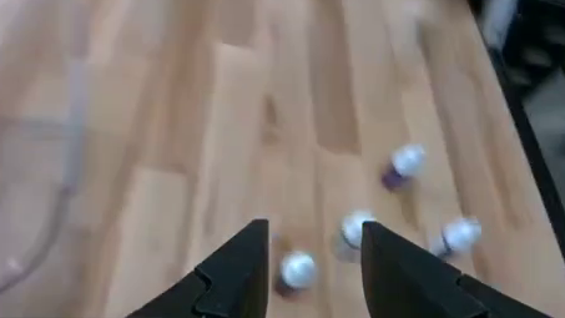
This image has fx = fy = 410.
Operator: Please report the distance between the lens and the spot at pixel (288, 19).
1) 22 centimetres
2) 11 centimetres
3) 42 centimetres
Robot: 3
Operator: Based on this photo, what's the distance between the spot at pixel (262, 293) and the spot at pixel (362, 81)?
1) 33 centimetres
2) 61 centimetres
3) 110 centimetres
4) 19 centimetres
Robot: 1
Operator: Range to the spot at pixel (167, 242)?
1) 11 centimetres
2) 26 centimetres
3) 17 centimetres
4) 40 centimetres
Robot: 2
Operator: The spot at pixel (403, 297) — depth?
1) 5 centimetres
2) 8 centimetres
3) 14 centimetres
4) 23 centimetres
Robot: 2
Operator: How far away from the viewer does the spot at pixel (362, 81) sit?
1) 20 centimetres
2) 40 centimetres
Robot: 2
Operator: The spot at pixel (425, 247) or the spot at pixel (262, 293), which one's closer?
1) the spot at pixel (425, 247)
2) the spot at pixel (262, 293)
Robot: 2
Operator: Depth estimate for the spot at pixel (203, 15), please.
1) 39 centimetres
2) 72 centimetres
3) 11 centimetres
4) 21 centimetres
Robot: 1
